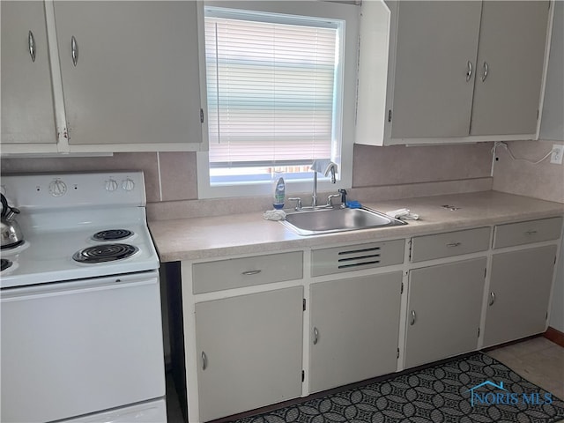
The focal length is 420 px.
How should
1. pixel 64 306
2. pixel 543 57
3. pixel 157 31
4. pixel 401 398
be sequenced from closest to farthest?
1. pixel 64 306
2. pixel 157 31
3. pixel 401 398
4. pixel 543 57

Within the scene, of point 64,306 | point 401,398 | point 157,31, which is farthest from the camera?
point 401,398

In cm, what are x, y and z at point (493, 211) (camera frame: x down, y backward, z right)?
(0, -242, 122)

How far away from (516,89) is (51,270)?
8.65ft

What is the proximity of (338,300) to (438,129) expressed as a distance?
3.77ft

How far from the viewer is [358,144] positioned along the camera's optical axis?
2529 mm

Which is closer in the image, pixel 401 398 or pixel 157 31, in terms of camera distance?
pixel 157 31

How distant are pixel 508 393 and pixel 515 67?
1.85 metres

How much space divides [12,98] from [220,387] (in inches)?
57.1

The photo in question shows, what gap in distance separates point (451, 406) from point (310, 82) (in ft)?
6.14

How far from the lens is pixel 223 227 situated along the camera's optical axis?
2.03 m

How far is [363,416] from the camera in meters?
2.01

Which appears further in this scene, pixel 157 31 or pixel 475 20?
pixel 475 20

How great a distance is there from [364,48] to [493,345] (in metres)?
1.93

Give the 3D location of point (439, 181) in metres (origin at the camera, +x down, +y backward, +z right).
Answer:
(-0.21, -2.87, 1.08)

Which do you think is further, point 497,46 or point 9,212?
point 497,46

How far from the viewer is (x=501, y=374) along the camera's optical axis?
2.35 metres

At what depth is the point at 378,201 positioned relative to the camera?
267 centimetres

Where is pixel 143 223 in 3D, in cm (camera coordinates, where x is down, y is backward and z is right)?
(6, -201, -67)

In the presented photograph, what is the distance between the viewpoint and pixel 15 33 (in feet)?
4.98

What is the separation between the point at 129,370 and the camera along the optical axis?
62.1 inches

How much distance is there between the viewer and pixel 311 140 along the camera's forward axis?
8.14 feet

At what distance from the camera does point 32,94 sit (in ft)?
5.19
